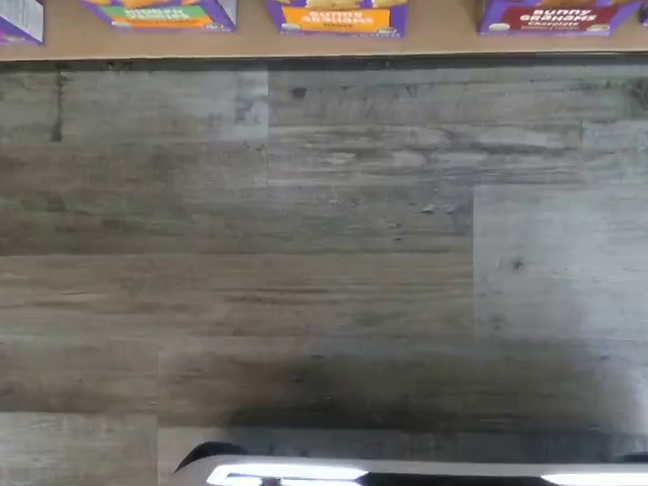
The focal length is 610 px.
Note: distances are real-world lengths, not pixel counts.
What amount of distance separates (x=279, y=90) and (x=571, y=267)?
41.0 centimetres

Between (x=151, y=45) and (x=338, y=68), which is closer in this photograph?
(x=151, y=45)

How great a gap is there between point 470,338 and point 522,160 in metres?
0.221

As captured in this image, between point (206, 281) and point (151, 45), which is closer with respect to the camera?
point (151, 45)

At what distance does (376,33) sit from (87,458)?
0.620m

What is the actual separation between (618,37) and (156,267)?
1.932ft

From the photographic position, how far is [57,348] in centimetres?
77.7

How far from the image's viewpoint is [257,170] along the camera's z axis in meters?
0.754

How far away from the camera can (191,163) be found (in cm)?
76.1

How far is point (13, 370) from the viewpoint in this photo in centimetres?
78.2

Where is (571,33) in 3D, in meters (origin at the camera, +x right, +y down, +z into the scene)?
(0.251, -0.231, 0.647)

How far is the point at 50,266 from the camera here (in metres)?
0.777

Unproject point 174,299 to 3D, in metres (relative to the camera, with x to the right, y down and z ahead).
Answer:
(-0.197, 0.056, 0.764)

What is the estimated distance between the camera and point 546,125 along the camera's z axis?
2.378 ft

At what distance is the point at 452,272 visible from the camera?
0.735m

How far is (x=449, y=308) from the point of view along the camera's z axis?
2.413 ft

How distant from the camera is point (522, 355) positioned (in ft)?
2.393

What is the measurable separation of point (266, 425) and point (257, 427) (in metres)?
0.012

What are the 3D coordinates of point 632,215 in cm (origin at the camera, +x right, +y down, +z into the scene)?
(35.0, -4.5, 71.7)

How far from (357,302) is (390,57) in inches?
11.27

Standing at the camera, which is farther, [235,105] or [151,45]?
[235,105]
